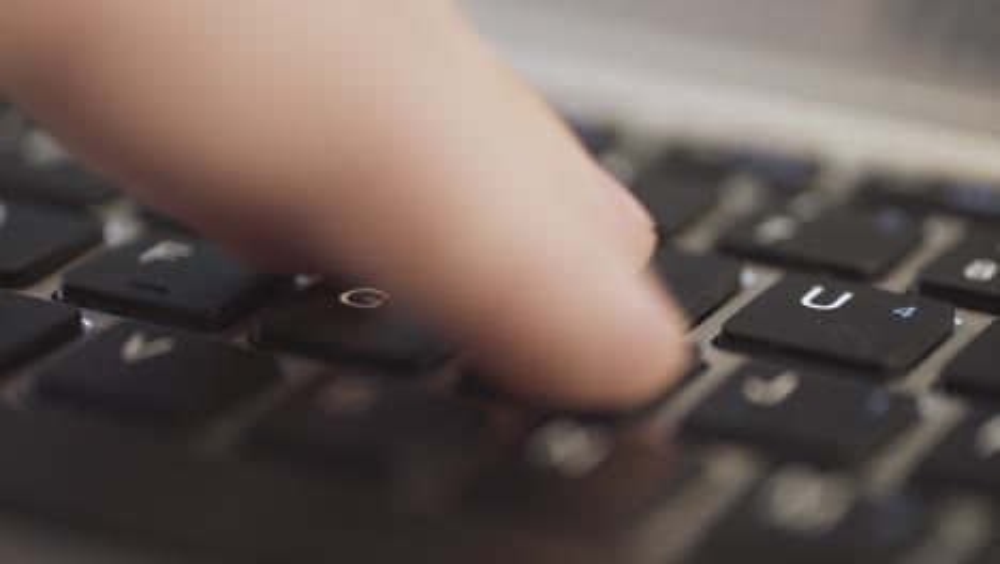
(1) Tell me how long the keyboard key cap seen at (377,432) is, end to end. [inches]
Solution: 0.6 inches
(2) What's the camera's distance to the keyboard key cap seen at (377,432) in inches?
Solution: 6.6 inches
(3) So how long's the black key seen at (154,374) in inches?
Solution: 0.6 inches
